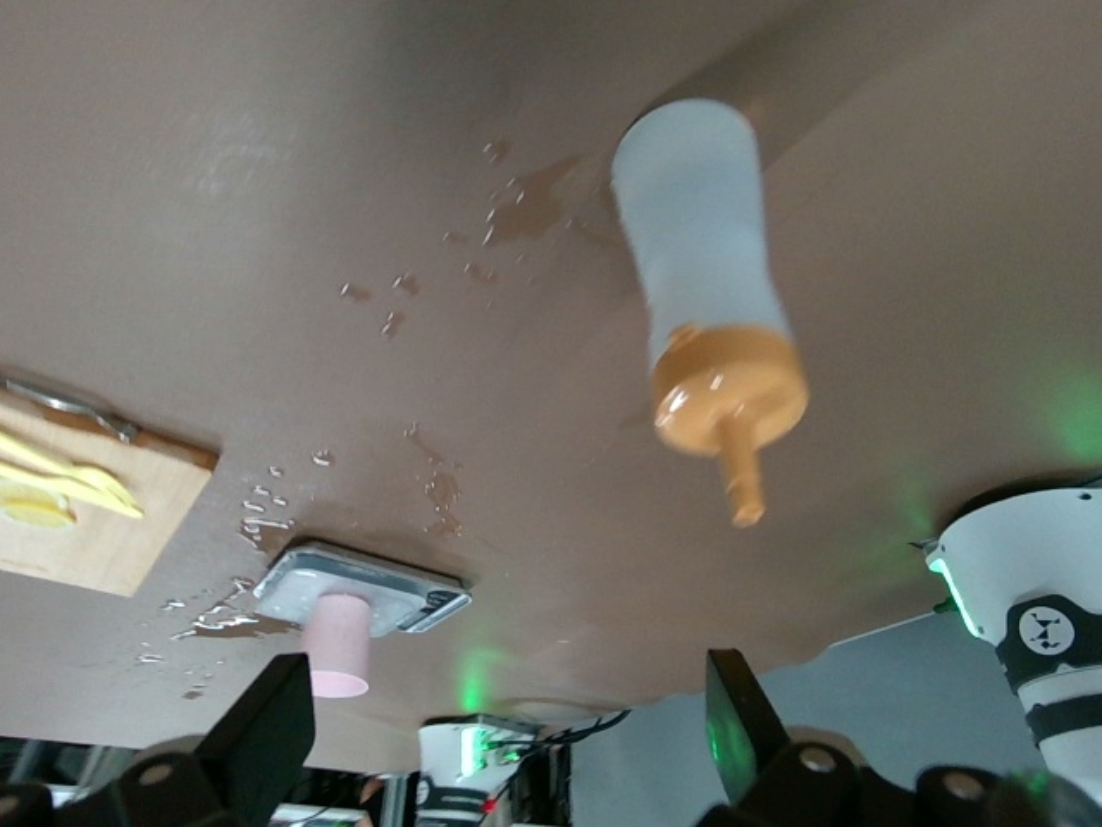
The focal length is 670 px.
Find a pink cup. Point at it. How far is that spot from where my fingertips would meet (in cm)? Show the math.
Where the fingertips would meet: pixel (511, 659), depth ≈ 16.4 cm
Pink cup: pixel (338, 629), depth ≈ 64.7 cm
Forward = object depth - fingertip depth = 64.7 - 16.4 = 48.3 cm
Right of the fingertips ≈ -20.0 cm
Down from the fingertips ≈ 14.8 cm
Total distance = √(forward² + right² + down²) = √(48.3² + (-20.0)² + 14.8²) = 54.3 cm
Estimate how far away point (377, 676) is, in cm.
105.7
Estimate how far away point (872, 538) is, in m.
0.66
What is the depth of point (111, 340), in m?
0.44
